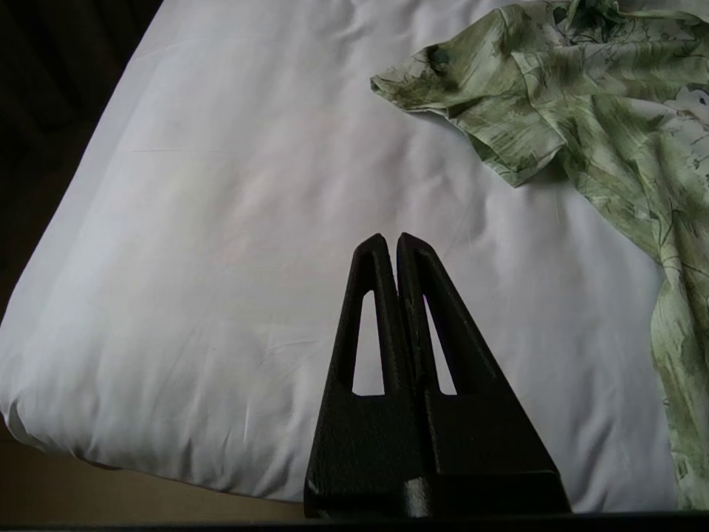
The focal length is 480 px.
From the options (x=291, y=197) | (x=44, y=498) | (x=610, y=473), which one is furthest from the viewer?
(x=44, y=498)

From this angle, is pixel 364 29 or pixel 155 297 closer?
pixel 155 297

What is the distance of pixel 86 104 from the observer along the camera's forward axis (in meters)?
1.39

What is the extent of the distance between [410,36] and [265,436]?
405mm

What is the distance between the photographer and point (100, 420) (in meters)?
0.30

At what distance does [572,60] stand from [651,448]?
341 mm

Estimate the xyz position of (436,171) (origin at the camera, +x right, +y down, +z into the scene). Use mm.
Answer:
(65, -76, 386)

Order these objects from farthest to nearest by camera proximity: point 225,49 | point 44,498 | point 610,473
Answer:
point 44,498
point 225,49
point 610,473

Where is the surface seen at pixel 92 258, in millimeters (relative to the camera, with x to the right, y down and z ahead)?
(-195, -5, 348)

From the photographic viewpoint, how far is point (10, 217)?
3.762 ft

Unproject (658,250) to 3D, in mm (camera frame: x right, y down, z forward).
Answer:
(208, -11, 328)

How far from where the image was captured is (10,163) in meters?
1.16

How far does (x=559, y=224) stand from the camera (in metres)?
0.36

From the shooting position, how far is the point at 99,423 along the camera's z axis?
30.6cm

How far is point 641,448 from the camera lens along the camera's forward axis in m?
0.28

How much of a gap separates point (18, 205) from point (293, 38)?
104.6cm

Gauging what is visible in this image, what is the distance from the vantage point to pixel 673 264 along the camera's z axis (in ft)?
1.01

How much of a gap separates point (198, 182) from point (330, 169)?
10.7 cm

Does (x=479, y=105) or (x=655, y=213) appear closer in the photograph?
(x=655, y=213)

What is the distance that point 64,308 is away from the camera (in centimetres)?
32.8

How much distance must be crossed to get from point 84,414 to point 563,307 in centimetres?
32.5

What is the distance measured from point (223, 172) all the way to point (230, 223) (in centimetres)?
5.3

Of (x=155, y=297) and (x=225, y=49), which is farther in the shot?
(x=225, y=49)
